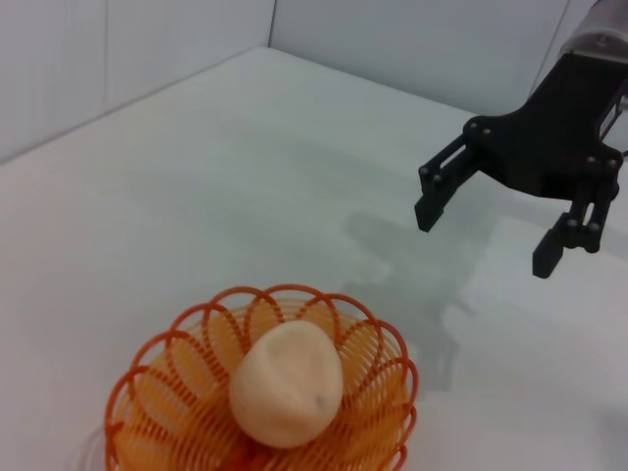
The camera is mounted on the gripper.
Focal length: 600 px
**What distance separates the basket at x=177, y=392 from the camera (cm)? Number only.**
31.2

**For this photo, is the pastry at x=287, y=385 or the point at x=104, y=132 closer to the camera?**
pastry at x=287, y=385

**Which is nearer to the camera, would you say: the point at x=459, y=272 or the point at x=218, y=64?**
point at x=459, y=272

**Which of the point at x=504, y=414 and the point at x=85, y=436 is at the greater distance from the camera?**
point at x=504, y=414

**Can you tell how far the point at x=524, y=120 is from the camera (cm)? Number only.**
35.8

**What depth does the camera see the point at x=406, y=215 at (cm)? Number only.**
57.4

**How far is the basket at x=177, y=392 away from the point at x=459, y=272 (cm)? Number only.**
28.5

